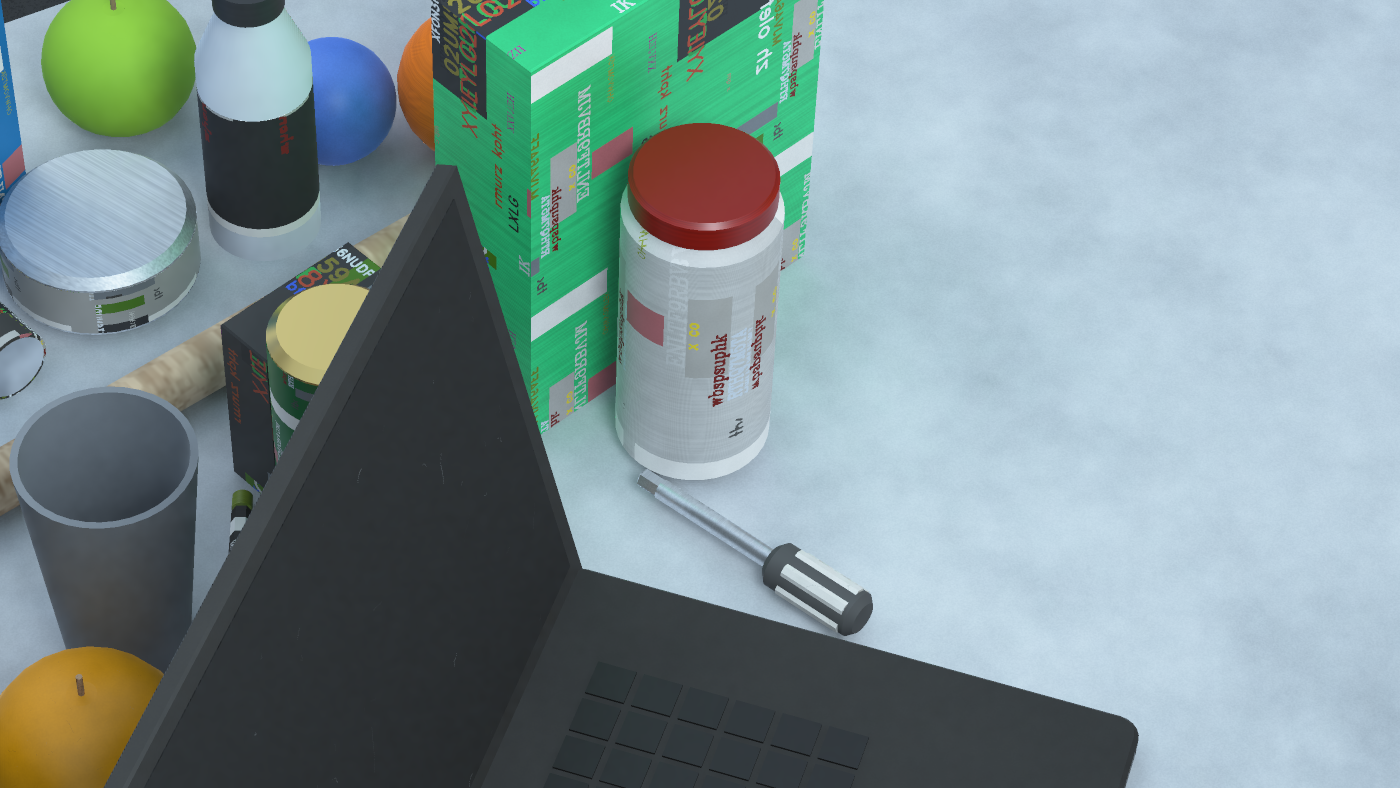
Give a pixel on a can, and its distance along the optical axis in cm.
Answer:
(99, 242), 155.7 cm

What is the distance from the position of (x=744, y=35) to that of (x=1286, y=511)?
301 millimetres

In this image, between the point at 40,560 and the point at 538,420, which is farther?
the point at 538,420

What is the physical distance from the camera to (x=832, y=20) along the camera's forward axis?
1717mm

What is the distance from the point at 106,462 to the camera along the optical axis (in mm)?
1424

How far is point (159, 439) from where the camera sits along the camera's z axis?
140.9 cm

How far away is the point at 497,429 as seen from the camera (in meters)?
1.39

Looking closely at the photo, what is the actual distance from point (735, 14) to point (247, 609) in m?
0.37

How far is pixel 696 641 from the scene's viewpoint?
4.772 ft

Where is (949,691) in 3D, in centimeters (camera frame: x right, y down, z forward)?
(9.8, 11.7, 144.2)

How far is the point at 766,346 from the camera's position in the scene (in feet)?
4.86

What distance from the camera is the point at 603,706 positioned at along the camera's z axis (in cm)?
143.0

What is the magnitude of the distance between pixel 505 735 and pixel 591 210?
0.21 metres

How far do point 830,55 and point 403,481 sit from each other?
0.46 meters

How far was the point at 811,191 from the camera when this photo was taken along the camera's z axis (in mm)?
1641

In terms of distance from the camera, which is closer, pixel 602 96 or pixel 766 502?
pixel 602 96

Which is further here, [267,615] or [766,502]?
[766,502]

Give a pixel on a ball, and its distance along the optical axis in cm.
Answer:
(349, 100), 160.2 cm

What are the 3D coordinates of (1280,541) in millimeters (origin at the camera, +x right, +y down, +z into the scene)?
(239, 61, 1515)
